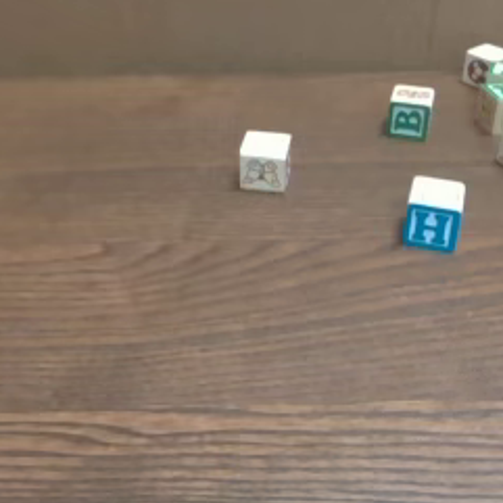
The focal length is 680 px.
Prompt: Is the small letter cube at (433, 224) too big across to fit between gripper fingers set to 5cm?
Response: no

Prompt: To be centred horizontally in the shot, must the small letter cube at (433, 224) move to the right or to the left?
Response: left

